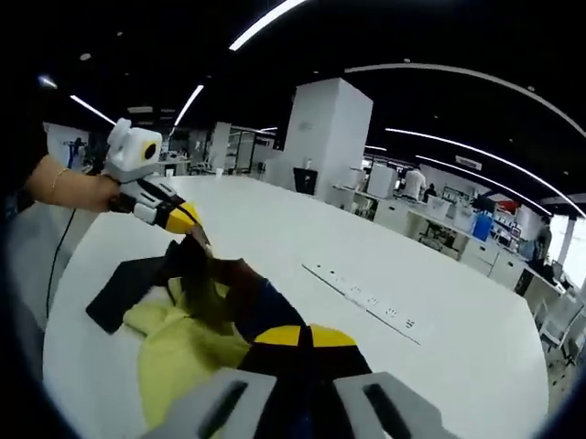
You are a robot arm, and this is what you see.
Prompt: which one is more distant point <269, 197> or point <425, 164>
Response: point <425, 164>

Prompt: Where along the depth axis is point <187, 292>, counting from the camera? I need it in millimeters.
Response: 225 millimetres

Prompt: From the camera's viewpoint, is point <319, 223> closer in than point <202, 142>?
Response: yes

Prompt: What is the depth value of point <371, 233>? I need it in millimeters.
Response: 753 millimetres

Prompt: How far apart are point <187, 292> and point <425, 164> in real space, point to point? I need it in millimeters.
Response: 6884 millimetres

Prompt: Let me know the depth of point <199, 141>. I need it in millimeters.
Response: 5221 millimetres

